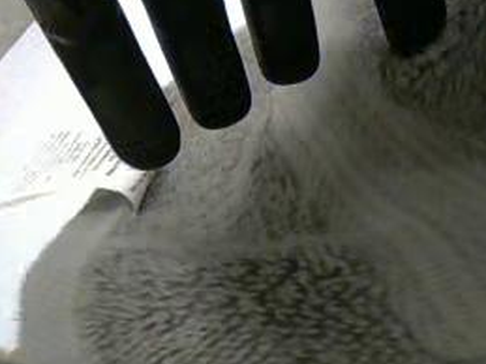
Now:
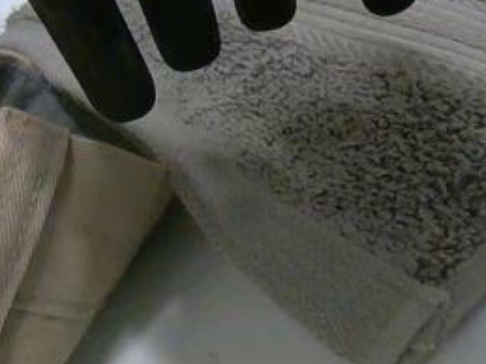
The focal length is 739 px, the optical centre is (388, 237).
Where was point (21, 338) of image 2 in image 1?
out of view
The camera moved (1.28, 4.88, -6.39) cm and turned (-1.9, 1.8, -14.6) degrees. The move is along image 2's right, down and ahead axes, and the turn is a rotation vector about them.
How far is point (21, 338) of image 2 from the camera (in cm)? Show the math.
In image 1: out of view, so can't triangulate
Depth: about 14.6 cm
